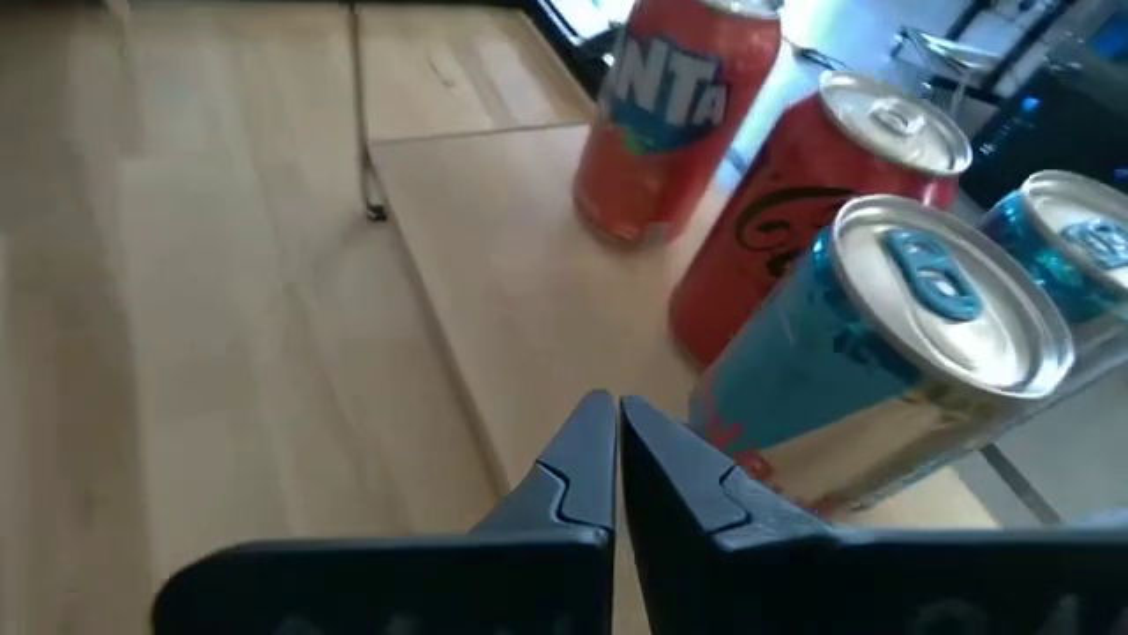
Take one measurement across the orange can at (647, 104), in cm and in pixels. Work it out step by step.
Real span ≈ 6.0 cm
Opposite edges: (605, 81), (726, 146)
Span in pixels = √((726 - 605)² + (146 - 81)²) = 137 px
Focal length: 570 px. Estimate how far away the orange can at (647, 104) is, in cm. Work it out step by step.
Depth = focal length × real span / span in pixels = 570 × 6.0 / 137 = 25.0 cm
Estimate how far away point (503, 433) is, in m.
0.221
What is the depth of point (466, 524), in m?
0.239
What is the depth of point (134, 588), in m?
0.197
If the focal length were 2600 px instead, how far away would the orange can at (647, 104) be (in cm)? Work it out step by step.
Depth = focal length × real span / span in pixels = 2600 × 6.0 / 137 = 113.9 cm
